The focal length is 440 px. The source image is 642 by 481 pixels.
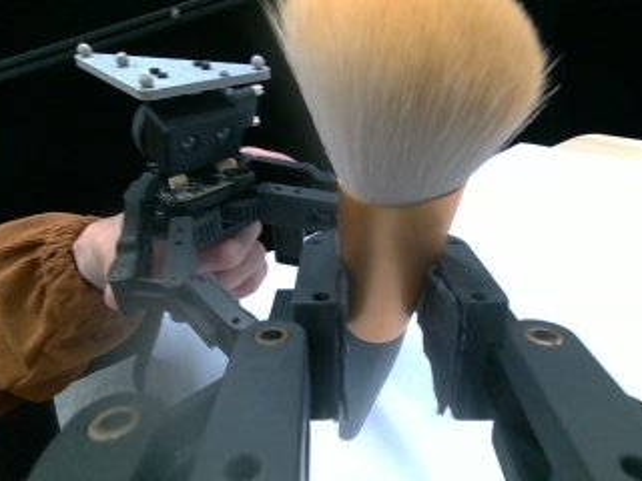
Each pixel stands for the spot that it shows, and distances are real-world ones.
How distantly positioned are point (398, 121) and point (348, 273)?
1.58 inches

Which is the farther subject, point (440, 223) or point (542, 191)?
point (542, 191)

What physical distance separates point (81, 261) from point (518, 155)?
47.8 cm

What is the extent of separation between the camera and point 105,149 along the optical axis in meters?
1.018

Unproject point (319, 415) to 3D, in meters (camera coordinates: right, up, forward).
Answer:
(0.000, -0.032, 0.080)

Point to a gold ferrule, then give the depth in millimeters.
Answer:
(390, 271), 86 millimeters

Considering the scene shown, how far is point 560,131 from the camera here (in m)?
1.244

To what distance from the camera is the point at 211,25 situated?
1.019 meters

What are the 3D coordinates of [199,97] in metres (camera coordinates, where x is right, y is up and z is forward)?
(-0.060, 0.071, 0.218)

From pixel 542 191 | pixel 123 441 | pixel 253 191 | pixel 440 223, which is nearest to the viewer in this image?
pixel 123 441

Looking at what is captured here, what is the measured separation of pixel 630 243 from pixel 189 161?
315mm

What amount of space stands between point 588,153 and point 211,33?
861 mm

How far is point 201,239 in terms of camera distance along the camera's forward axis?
21.1 centimetres

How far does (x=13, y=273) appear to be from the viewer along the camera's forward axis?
27.9 centimetres

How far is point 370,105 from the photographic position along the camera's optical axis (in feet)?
0.203

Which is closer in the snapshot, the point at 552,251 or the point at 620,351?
the point at 620,351

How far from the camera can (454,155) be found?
0.067 m

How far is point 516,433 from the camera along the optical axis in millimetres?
65
